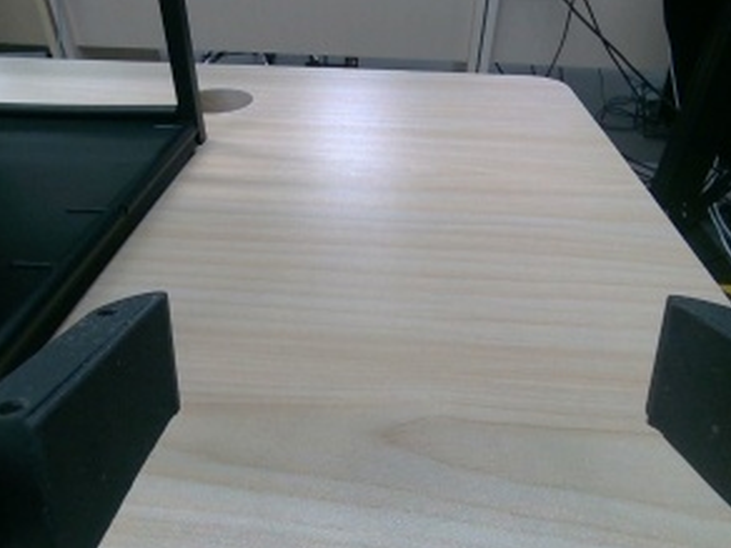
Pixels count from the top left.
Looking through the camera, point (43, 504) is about 6.1 cm away.
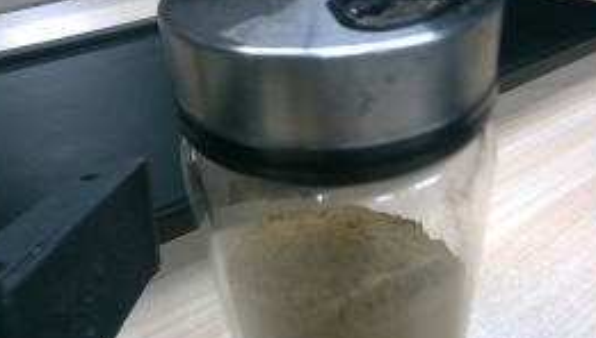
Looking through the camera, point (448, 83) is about 7.1 cm away.
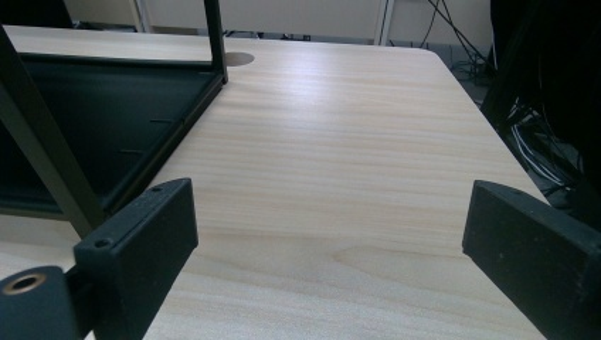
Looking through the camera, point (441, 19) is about 123.2 cm away.
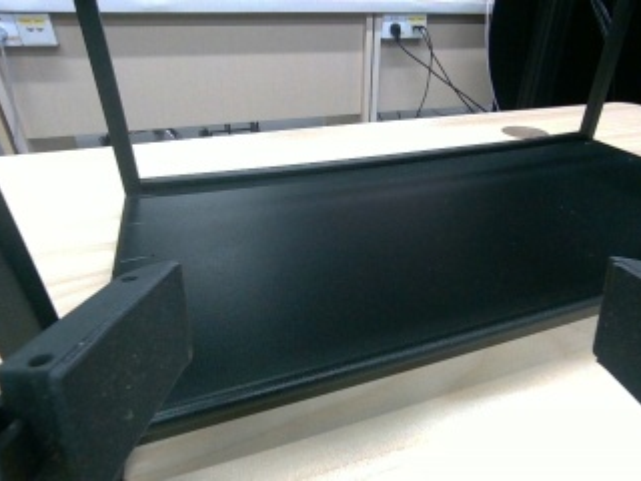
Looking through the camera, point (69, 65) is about 123.1 cm away.
